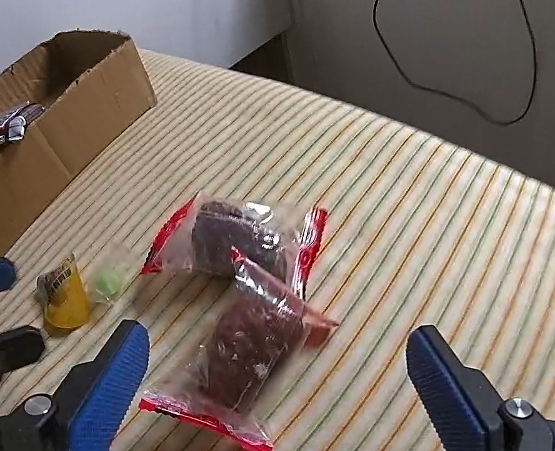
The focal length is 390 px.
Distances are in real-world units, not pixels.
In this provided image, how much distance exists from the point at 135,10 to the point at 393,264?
0.416m

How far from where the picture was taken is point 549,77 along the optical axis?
37.3cm

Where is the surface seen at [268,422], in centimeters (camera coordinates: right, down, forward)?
(-0.4, 8.1, 14.4)

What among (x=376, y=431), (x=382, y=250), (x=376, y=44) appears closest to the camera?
(x=376, y=431)

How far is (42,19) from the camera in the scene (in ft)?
1.004

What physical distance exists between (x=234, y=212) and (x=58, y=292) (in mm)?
109

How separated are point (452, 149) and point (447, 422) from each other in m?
0.172

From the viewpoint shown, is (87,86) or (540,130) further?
(540,130)

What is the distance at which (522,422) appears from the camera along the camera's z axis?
0.062 metres

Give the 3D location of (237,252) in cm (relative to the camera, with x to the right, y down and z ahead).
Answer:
(-1.6, 1.1, 15.3)

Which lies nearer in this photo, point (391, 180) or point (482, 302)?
point (482, 302)

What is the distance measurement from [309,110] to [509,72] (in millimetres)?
344

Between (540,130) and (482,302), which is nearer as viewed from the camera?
(482,302)

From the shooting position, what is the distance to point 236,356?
0.131m

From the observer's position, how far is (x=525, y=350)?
5.43 inches

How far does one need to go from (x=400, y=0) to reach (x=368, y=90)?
18.1 cm

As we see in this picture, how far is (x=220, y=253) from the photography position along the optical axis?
0.165 meters

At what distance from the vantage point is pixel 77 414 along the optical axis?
0.222ft

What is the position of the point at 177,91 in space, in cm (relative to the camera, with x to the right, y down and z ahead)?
(-8.2, -11.1, 29.9)

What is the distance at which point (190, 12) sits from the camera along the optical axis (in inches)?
17.74

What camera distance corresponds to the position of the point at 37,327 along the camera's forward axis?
188mm

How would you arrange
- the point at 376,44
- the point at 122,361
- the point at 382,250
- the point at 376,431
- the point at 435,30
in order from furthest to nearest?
the point at 376,44
the point at 435,30
the point at 382,250
the point at 376,431
the point at 122,361

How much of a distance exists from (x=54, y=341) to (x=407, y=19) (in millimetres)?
520
